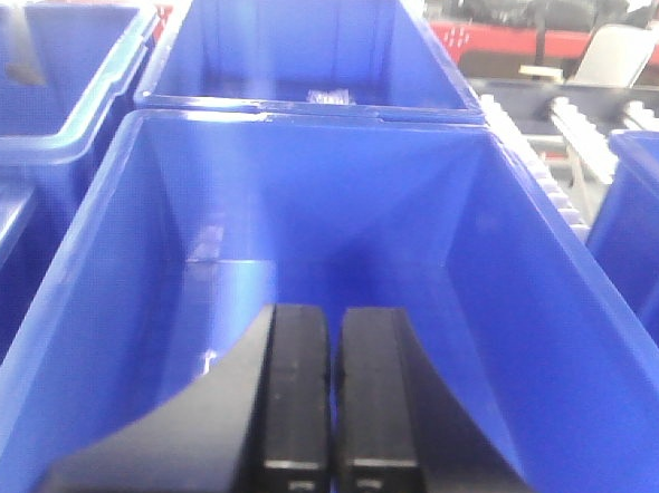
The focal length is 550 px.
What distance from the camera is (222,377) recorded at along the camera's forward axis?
91mm

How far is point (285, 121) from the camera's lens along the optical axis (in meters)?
0.504

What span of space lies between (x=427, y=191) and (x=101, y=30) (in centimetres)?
44.0

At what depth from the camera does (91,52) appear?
66.3 centimetres

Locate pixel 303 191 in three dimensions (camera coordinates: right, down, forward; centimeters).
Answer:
(-2.6, -5.5, 54.3)

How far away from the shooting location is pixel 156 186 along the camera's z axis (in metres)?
0.508

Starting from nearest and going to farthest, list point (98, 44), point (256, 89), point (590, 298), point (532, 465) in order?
point (590, 298) → point (532, 465) → point (98, 44) → point (256, 89)

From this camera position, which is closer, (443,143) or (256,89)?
(443,143)

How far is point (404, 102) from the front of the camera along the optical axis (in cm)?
78.7

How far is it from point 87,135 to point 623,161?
469mm

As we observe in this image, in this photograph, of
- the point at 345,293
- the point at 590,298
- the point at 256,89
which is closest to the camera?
the point at 590,298

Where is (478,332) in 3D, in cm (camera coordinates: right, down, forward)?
(13.7, 7.9, 51.8)

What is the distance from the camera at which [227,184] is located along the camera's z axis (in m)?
0.531

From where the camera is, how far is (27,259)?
39.3 centimetres

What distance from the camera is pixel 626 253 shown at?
0.533 meters

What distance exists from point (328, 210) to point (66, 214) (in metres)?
0.243

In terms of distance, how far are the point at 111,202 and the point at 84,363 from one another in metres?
0.114

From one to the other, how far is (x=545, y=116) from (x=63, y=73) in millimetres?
813

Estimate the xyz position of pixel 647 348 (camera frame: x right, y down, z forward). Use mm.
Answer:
(180, 58, 323)

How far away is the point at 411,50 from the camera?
771 millimetres

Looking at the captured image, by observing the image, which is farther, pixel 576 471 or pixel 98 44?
pixel 98 44

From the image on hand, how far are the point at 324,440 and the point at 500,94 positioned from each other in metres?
1.038

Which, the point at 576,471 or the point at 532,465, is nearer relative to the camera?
the point at 576,471
